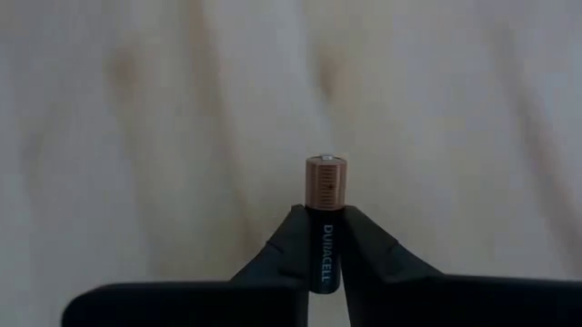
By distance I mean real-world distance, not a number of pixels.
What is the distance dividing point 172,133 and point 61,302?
0.277ft

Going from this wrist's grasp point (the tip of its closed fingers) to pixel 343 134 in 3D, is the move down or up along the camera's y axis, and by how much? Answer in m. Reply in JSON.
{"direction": "up", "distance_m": 0.032}

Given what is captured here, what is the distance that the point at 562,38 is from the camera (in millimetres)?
136

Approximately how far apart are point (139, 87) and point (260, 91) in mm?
55

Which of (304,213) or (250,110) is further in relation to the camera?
(250,110)

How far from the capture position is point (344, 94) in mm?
134

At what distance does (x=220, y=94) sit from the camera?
0.439ft

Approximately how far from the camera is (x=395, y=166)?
0.425ft

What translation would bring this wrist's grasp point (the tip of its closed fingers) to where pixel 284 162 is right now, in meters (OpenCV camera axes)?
(-0.015, -0.020, 0.021)

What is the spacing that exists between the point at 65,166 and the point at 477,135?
0.601 ft

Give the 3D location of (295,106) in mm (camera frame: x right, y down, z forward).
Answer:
(1, -26, 133)

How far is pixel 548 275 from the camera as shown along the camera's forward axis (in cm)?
12.3

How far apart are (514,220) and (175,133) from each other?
15.2 cm

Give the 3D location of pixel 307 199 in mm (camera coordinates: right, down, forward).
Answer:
(5, 11, 99)

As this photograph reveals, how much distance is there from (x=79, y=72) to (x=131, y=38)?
2.8cm

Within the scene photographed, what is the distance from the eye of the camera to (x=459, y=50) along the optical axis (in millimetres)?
136

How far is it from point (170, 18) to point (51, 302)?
135mm

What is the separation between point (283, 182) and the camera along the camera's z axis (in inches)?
5.07

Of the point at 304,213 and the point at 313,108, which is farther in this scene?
the point at 313,108

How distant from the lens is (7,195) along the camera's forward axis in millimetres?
129

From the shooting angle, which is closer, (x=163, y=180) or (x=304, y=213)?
(x=304, y=213)

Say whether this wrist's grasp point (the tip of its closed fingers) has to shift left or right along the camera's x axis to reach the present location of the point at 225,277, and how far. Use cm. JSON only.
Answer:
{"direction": "left", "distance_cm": 3.9}

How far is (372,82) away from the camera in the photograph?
13.4 centimetres

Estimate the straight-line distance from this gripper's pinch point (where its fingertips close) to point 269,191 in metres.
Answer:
0.029

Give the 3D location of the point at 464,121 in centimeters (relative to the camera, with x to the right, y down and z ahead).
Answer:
(7.6, -1.9, 13.2)
